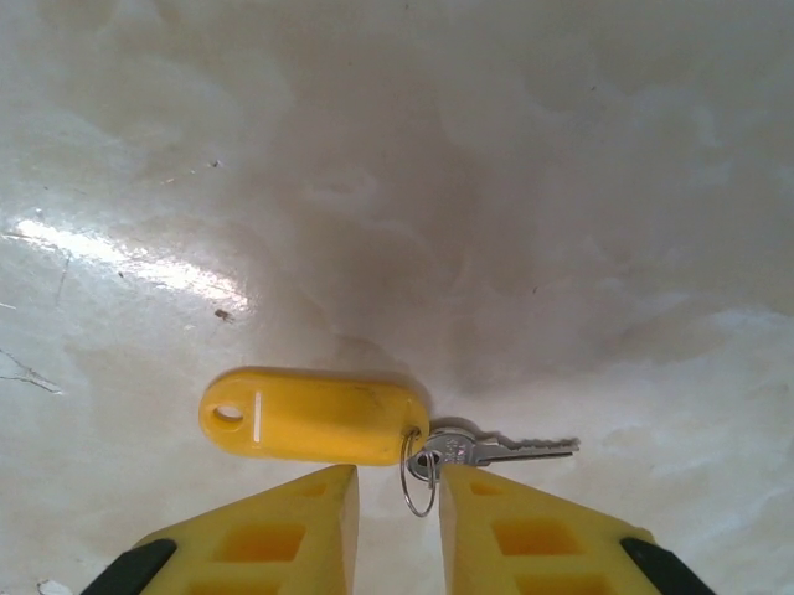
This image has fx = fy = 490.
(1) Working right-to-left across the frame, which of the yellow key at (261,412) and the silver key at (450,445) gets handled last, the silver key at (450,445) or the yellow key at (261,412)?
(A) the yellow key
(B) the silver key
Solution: A
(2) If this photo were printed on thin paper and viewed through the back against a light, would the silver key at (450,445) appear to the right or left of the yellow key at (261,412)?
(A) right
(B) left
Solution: B
